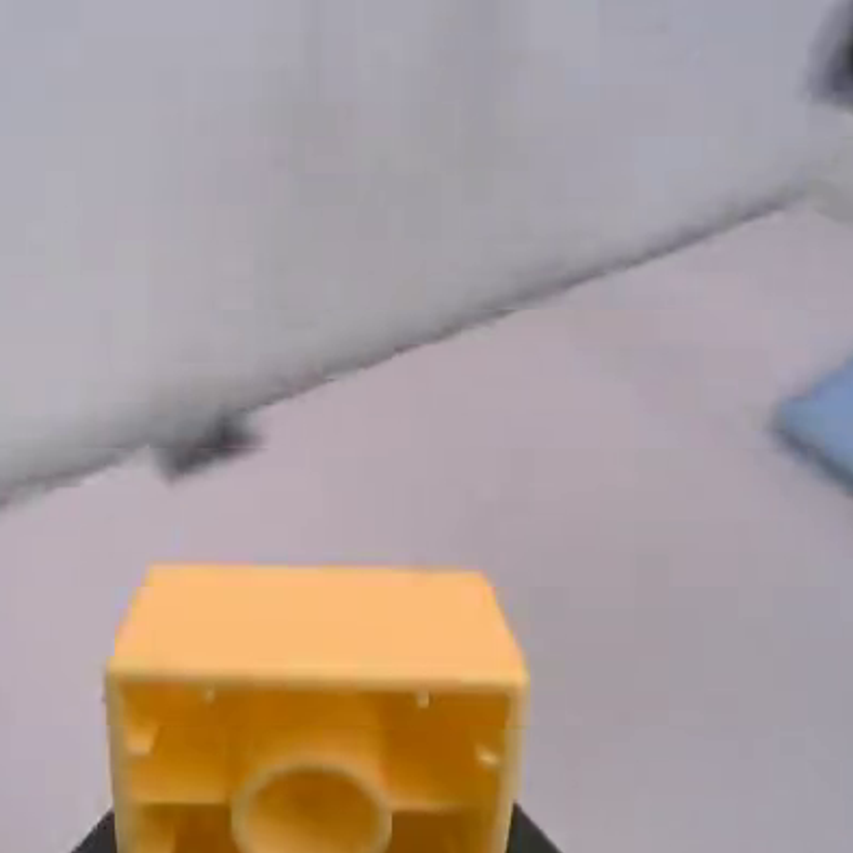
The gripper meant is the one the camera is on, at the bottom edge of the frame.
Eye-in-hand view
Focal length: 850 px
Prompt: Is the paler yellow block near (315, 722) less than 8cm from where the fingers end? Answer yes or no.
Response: yes

